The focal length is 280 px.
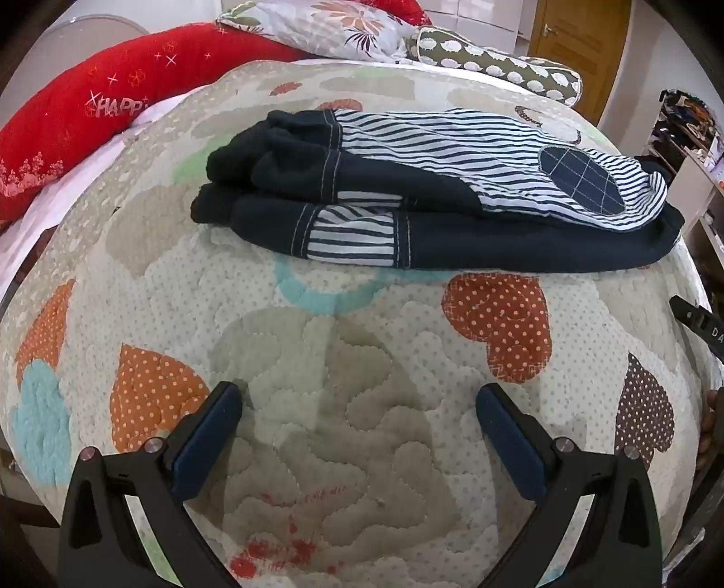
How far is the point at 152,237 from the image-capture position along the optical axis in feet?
0.483

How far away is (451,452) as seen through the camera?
88 mm

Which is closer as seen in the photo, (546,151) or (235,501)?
(235,501)

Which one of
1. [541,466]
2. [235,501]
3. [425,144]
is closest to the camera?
[541,466]

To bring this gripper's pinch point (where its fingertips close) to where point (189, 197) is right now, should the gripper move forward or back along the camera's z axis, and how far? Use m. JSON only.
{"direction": "forward", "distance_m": 0.037}

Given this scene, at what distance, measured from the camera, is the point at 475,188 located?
5.04 inches

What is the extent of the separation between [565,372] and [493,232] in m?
0.079

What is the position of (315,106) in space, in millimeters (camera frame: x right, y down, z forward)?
(-49, -218, 249)

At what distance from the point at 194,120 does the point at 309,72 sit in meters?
0.201

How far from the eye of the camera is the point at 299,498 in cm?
7.9

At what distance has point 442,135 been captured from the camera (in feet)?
0.555

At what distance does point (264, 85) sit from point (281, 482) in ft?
1.547

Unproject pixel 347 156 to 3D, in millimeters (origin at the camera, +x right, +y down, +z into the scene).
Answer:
(-7, -78, 133)

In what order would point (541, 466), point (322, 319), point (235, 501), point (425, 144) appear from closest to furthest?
point (541, 466) → point (235, 501) → point (322, 319) → point (425, 144)

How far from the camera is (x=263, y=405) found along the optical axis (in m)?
0.097

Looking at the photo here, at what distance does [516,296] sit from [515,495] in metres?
0.093

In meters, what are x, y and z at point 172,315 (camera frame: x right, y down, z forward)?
(-0.094, 0.006, 0.116)

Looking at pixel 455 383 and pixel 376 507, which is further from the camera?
pixel 455 383

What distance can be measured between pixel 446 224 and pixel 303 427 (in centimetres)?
11.1

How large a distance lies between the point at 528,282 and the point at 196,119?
1.320 feet

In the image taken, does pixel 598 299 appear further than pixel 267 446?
Yes

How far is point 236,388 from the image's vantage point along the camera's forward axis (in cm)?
9.5

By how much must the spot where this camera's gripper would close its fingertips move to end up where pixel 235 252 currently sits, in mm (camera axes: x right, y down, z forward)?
(-66, -62, 6)

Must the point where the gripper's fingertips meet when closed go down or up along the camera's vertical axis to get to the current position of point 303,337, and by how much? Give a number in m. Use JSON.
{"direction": "up", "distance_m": 0.021}

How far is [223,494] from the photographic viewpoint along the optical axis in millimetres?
77

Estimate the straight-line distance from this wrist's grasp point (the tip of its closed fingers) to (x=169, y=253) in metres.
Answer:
0.132

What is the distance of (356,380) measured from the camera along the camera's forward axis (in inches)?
4.08
